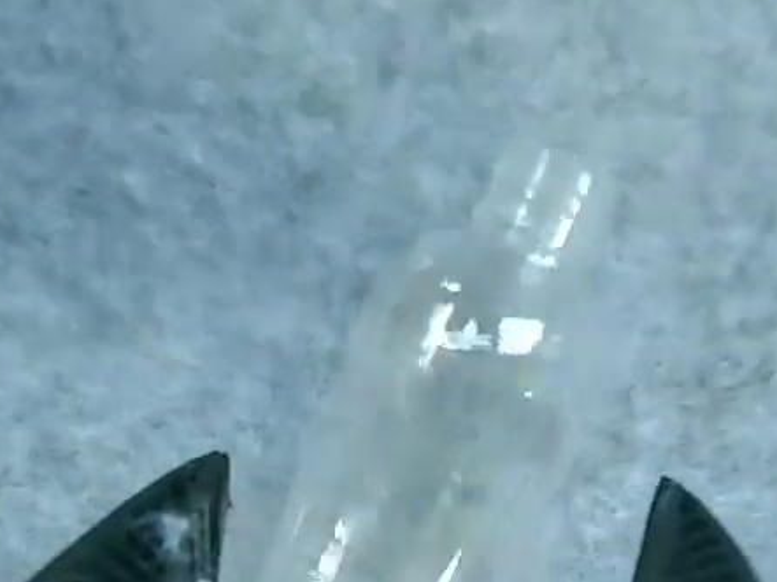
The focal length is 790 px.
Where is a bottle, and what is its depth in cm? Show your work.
Position in the image: (435, 449)
Endpoints: (320, 417), (548, 502)
Apparent size = sqrt((548 - 320)^2 + (502 - 417)^2) = 243 px
Physical size: about 5.2 cm
Depth = focal length * physical size / apparent size = 790 * 5.2 / 243 = 16.9 cm
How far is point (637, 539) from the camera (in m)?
0.170
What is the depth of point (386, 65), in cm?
13.7
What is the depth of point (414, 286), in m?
0.151
